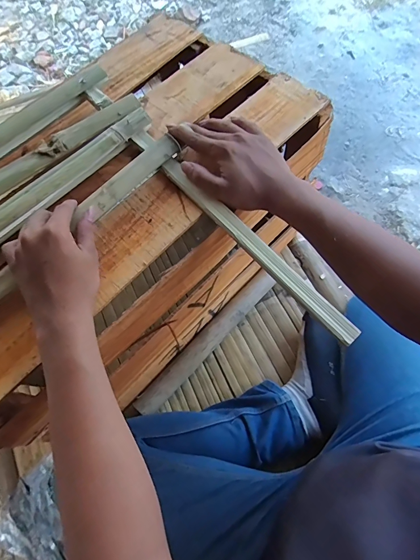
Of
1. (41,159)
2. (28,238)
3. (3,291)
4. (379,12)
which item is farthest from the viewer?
(379,12)

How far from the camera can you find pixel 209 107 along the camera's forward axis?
474 millimetres

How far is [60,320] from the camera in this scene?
32.5 centimetres

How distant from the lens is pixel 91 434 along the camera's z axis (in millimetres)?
307

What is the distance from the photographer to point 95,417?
1.025 ft

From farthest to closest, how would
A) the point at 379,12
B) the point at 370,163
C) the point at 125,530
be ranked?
the point at 379,12, the point at 370,163, the point at 125,530

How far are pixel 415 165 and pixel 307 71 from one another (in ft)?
2.370

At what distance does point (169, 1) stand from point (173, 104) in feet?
6.803

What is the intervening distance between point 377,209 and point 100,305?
57.62 inches

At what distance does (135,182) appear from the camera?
40.6 centimetres

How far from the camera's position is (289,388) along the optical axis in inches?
24.84

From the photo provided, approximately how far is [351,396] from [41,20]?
2.614 metres

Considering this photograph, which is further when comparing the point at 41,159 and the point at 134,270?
the point at 41,159

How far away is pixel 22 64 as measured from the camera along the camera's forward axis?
1.933 m

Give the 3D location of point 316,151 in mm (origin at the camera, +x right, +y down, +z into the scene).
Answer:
(164, -197, 524)

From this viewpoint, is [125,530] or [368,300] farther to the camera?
[368,300]

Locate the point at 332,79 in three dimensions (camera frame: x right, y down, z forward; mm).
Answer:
(626, -1020, 1734)

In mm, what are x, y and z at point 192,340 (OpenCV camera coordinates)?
(-35, 121, 681)

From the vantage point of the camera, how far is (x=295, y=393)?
2.022 ft

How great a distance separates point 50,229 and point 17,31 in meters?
2.432

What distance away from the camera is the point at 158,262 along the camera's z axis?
78.7 centimetres

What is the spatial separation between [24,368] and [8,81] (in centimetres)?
216.6

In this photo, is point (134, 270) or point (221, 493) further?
point (221, 493)
